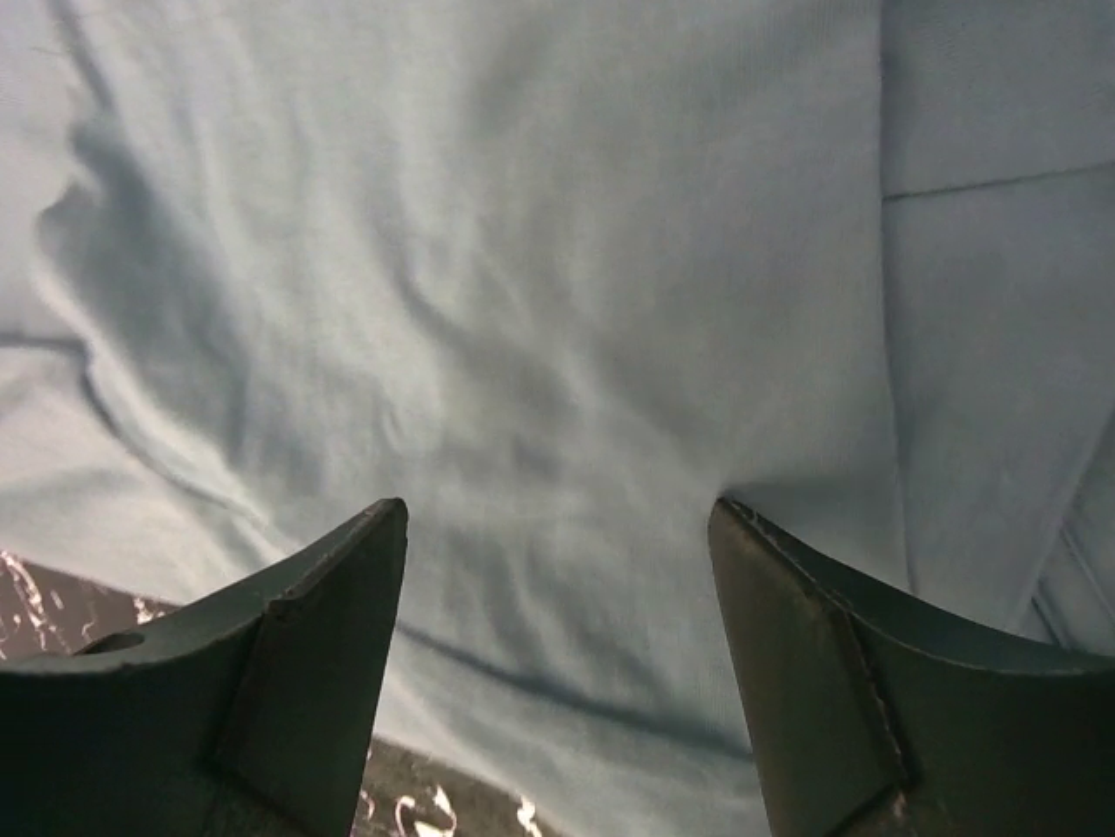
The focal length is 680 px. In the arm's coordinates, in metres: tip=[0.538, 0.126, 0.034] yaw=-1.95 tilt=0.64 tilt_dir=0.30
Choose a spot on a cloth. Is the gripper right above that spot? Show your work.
Cloth: at (547, 271)
Spot straight below the gripper: (573, 496)
Offset right in the image ≈ -0.004 m
Offset up in the image ≈ 0.051 m
Image right, in the arm's axes = (cos(yaw), sin(yaw)) = (cos(-1.95), sin(-1.95)) = (-0.370, -0.929)
Image up, in the arm's axes = (-sin(yaw), cos(yaw)) = (0.929, -0.370)
Move = offset right · image right + offset up · image up = -0.004 · (-0.370, -0.929) + 0.051 · (0.929, -0.370) = (0.049, -0.015) m
Target = tip + move = (0.538, 0.126) + (0.049, -0.015) = (0.587, 0.111) m
Length of the move = √(0.049² + (-0.015)²) = 0.051 m
Lined up (within 0.02 m)? 0.051 ≥ 0.02, so no
